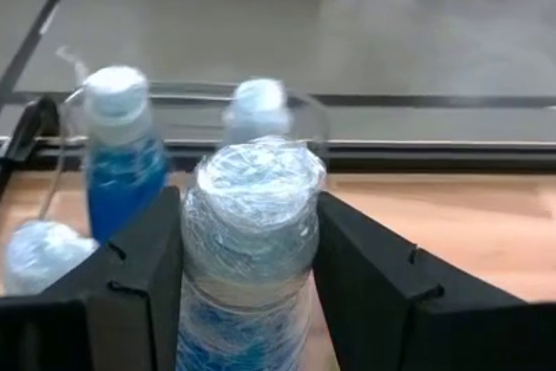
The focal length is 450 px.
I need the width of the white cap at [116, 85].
The white cap at [116, 85] measures 3 centimetres across.
